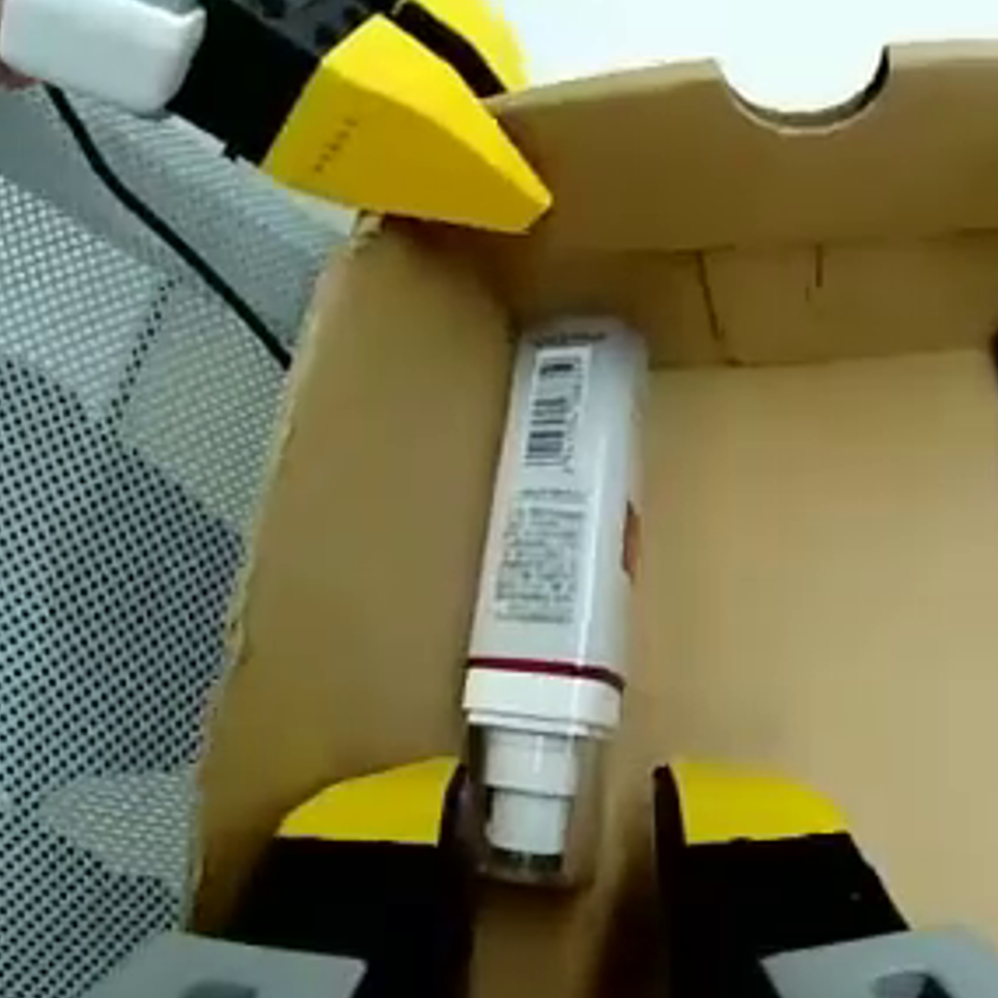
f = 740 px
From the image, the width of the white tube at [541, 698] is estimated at 2.8 cm.
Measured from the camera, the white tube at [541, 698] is 12.7 cm away.
